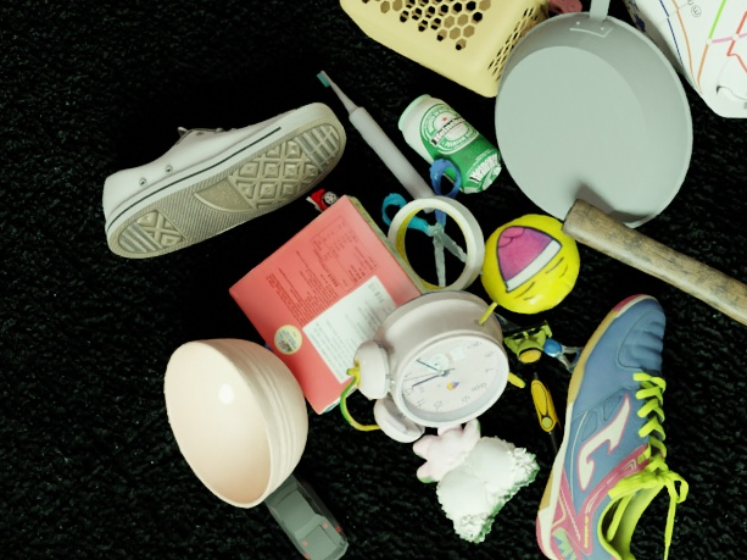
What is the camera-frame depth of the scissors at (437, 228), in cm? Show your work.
Opposite edges: (432, 164), (473, 280)
Physical size across the view ≈ 11.5 cm
Size in the image = √((473 − 432)² + (280 − 164)²) = 123 px
Focal length ≈ 1120 px
Depth = focal length × physical size ÷ size in the image = 1120 × 11.5 ÷ 123 = 104.7 cm
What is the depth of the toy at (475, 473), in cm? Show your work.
Opposite edges: (423, 436), (505, 504)
Physical size across the view ≈ 9.4 cm
Size in the image = √((505 − 423)² + (504 − 436)²) = 107 px
Depth = focal length × physical size ÷ size in the image = 1120 × 9.4 ÷ 107 = 98.4 cm
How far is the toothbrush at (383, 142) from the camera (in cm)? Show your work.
Opposite edges: (319, 72), (426, 197)
Physical size across the view ≈ 16.2 cm
Size in the image = √((426 − 319)² + (197 − 72)²) = 165 px
Depth = focal length × physical size ÷ size in the image = 1120 × 16.2 ÷ 165 = 110.0 cm
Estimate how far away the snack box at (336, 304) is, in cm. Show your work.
Opposite edges: (272, 352), (394, 254)
Physical size across the view ≈ 14.2 cm
Size in the image = √((394 − 272)² + (352 − 254)²) = 156 px
Depth = focal length × physical size ÷ size in the image = 1120 × 14.2 ÷ 156 = 101.9 cm
